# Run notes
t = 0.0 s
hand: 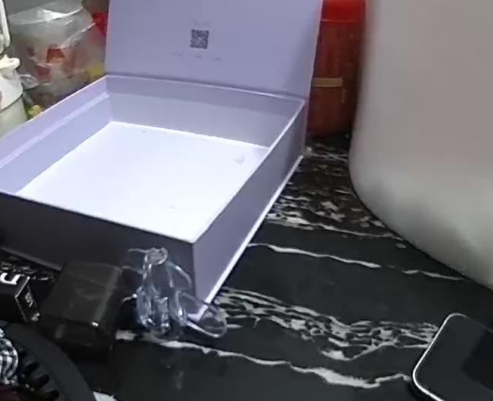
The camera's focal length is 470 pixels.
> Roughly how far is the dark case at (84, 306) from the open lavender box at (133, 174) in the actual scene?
7.5 inches
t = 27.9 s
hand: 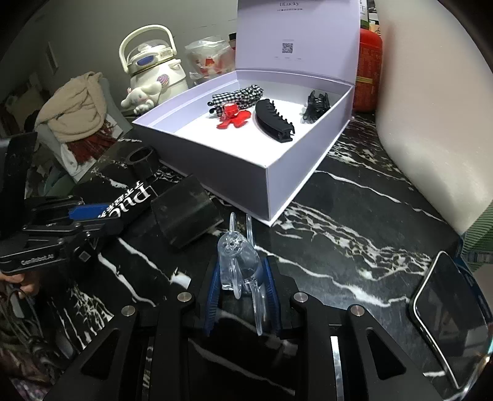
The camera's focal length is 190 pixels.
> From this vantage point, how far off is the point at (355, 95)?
8.8 inches
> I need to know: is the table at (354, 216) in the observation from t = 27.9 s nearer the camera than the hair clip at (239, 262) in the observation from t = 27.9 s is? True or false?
false
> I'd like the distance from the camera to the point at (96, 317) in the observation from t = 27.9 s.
4.5 inches
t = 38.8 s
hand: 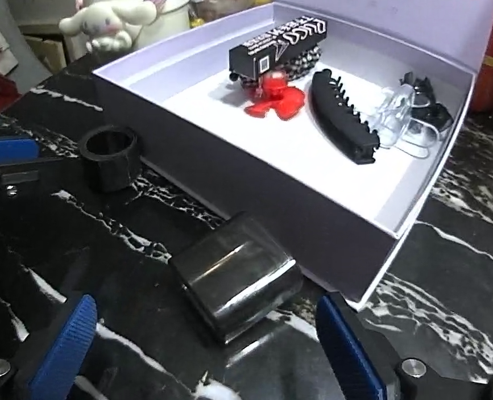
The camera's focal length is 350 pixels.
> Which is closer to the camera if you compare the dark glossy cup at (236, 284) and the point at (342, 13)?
the dark glossy cup at (236, 284)
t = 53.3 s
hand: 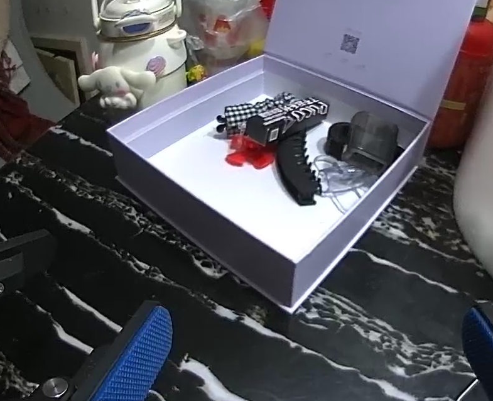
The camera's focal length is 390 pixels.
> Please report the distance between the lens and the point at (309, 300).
11.0 inches
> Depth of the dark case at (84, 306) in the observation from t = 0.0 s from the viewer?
9.4 inches
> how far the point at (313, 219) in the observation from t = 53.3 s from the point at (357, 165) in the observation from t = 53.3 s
2.6 inches
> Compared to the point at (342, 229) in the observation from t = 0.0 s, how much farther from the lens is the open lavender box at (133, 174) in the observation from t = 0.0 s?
2.1 inches
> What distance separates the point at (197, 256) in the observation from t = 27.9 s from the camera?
5.6 inches
